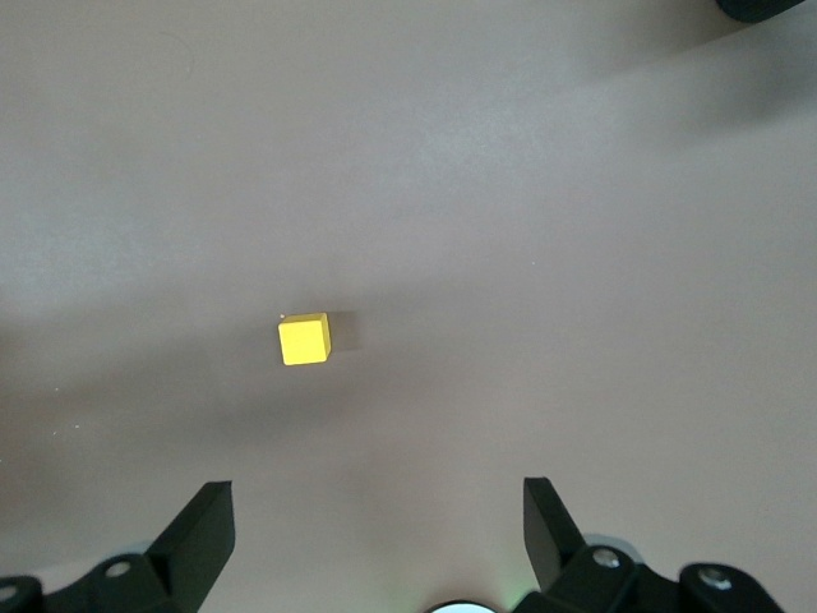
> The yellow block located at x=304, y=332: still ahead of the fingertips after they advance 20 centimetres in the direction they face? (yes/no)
Yes.
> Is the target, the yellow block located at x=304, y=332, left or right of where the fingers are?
Left.
